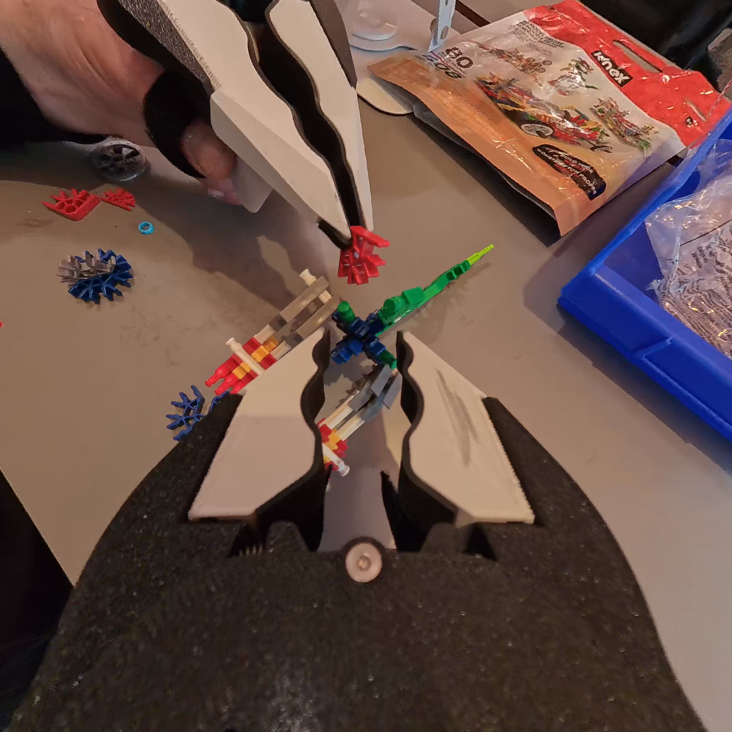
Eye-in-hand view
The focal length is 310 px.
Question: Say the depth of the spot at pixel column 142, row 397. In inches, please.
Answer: 7.3 inches, roughly.

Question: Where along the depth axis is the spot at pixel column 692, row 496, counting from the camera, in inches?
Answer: 8.0 inches.

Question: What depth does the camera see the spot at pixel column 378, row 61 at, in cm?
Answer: Approximately 31.4 centimeters.

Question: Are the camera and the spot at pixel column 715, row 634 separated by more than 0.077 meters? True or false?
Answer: True

